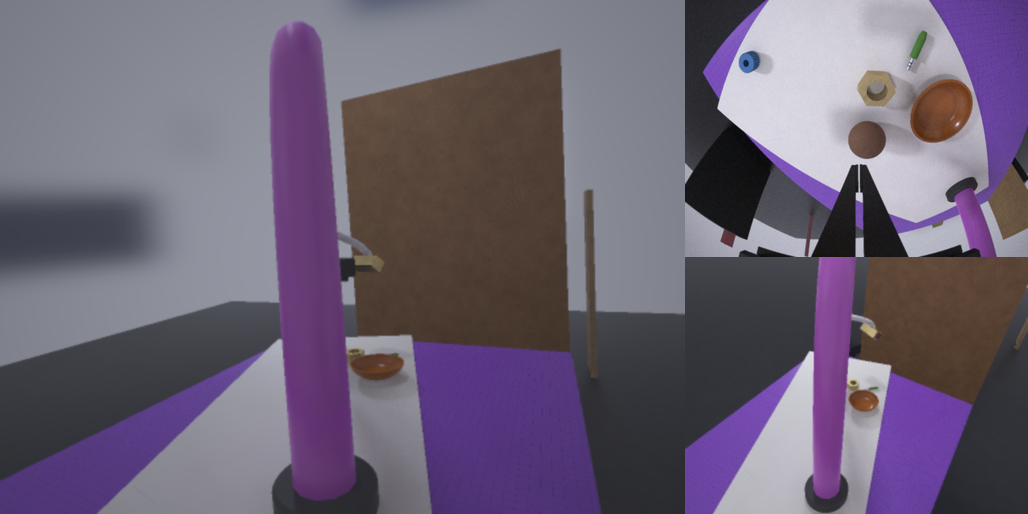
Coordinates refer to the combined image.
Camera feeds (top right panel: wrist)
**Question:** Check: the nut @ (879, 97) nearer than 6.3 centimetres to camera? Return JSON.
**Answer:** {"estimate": false}

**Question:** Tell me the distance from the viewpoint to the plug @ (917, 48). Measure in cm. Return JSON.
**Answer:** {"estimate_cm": 12.2}

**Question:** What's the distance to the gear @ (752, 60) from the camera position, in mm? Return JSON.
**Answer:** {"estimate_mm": 119}

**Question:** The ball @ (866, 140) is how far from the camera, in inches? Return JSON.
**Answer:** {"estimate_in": 5.9}

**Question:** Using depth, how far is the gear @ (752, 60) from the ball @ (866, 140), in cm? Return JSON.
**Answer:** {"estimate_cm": 14.6}

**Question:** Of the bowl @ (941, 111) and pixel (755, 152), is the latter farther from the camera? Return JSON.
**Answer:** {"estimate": true}

